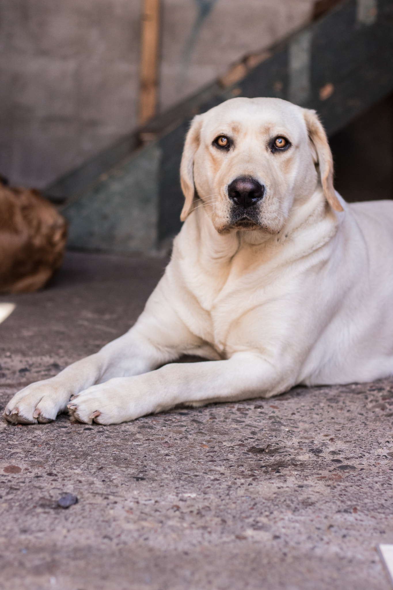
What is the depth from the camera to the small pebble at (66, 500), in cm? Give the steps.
Edge pixels: (58, 505), (76, 495)
True span across the line of sight: about 5.2 cm
Apparent span = sqrt((76 - 58)^2 + (505 - 495)^2) = 21 px
Focal length: about 580 px
Depth = focal length * true span / apparent span = 580 * 5.2 / 21 = 143.6 cm
